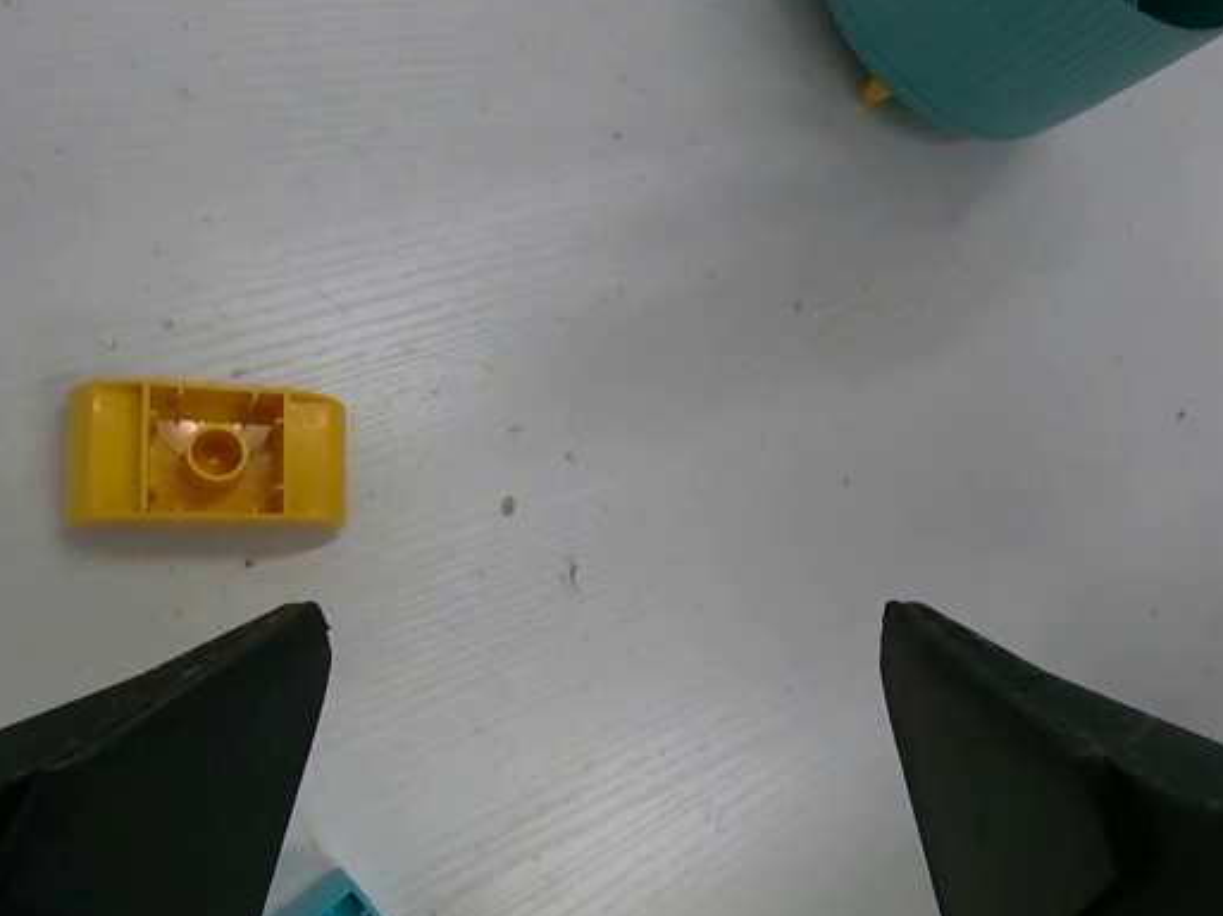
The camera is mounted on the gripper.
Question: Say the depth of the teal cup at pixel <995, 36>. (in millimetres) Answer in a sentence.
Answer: The z-distance from the camera to the teal cup at pixel <995, 36> is 296mm.

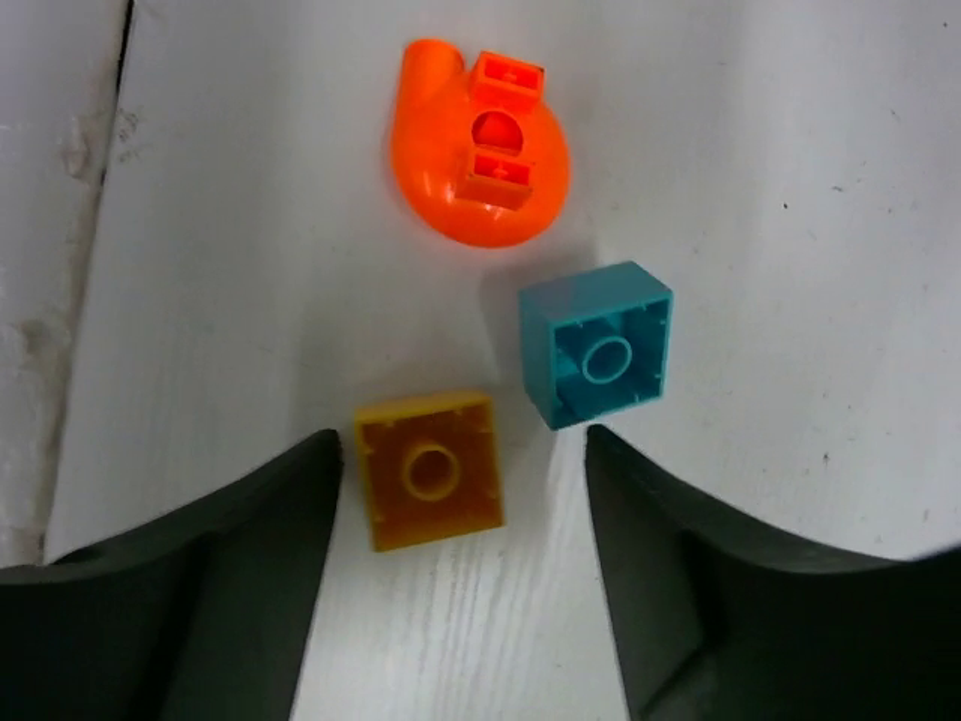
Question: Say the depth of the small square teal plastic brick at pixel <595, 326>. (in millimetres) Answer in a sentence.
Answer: The z-distance from the camera to the small square teal plastic brick at pixel <595, 326> is 144mm.

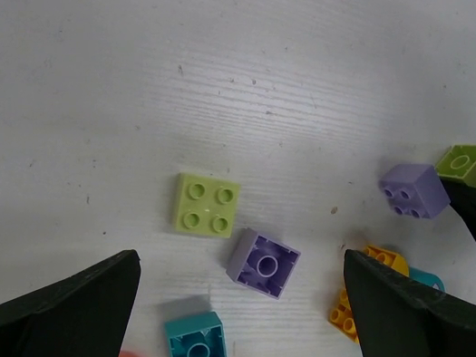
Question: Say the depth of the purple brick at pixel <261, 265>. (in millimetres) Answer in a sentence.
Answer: The z-distance from the camera to the purple brick at pixel <261, 265> is 216mm.

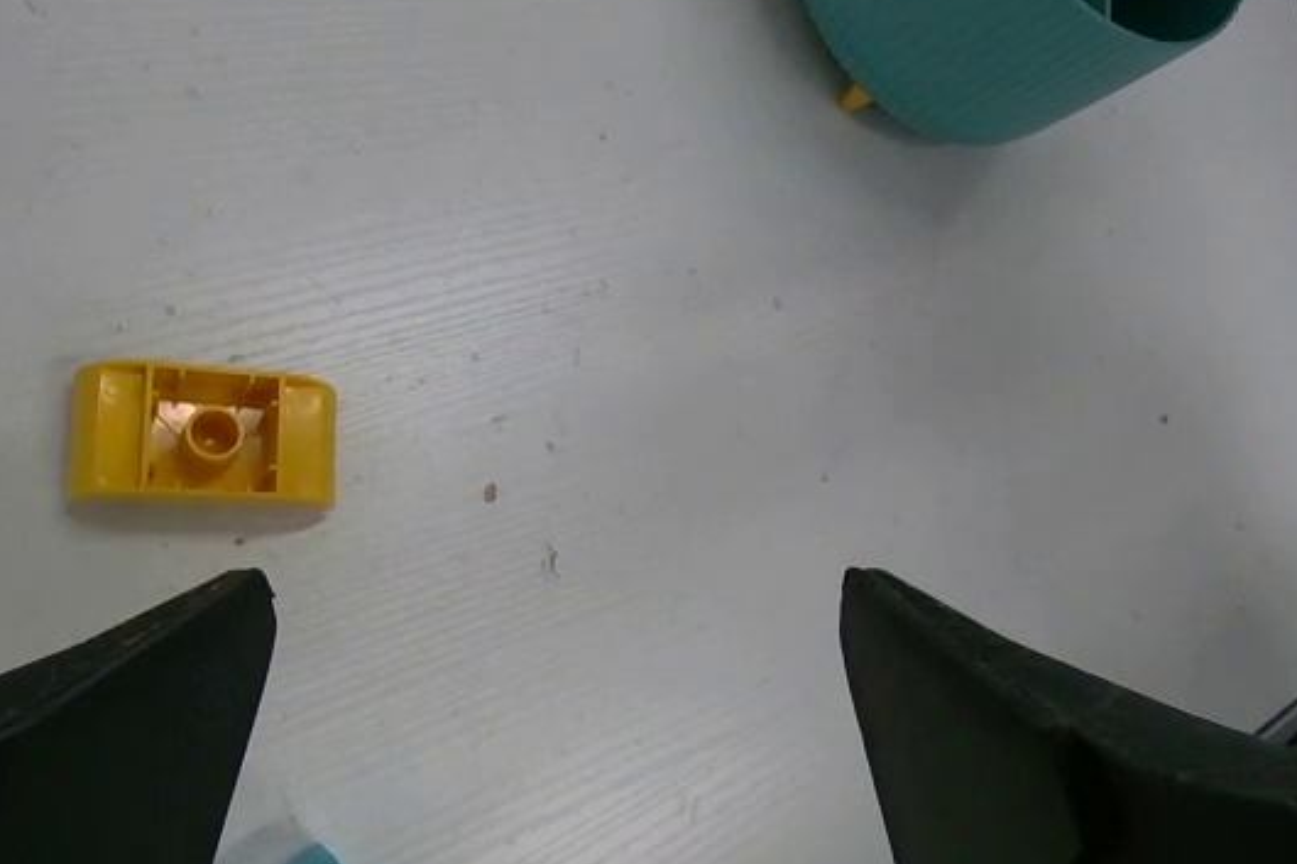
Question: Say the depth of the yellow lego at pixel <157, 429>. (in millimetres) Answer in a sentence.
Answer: The z-distance from the camera to the yellow lego at pixel <157, 429> is 227mm.

